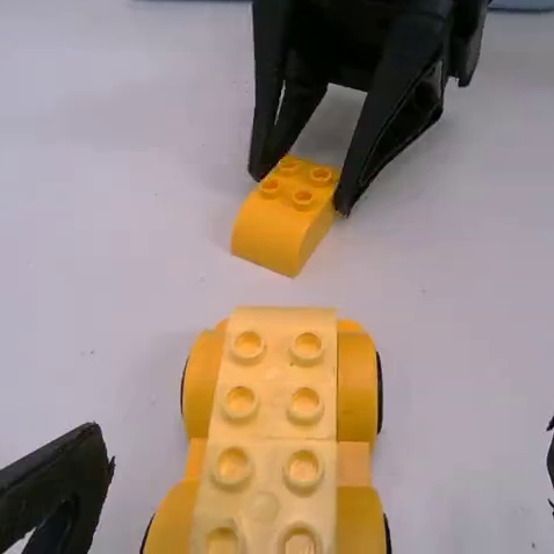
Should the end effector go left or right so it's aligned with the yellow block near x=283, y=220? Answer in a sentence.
Measured against the claw, the yellow block near x=283, y=220 lies left.
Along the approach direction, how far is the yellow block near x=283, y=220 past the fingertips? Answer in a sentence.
To be level with the yellow block near x=283, y=220, the gripper must still advance 10.8 centimeters.
